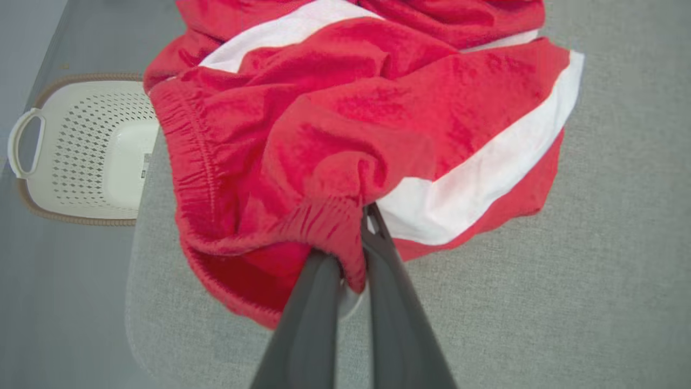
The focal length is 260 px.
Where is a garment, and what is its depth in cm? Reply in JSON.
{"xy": [339, 104], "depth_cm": 14.6}
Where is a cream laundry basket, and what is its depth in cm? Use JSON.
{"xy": [82, 182], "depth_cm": 49.4}
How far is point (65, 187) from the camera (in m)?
0.46
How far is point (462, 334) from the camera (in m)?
0.19
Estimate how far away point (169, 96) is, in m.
0.17
